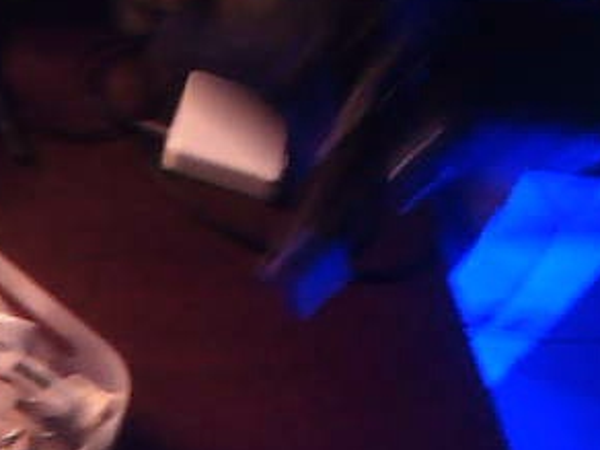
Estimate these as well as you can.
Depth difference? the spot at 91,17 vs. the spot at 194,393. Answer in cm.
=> 16.2
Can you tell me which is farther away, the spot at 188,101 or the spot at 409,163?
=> spot at 188,101
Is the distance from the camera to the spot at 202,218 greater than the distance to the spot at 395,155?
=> yes
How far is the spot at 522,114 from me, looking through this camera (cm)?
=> 25.7
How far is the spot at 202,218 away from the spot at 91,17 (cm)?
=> 19.3
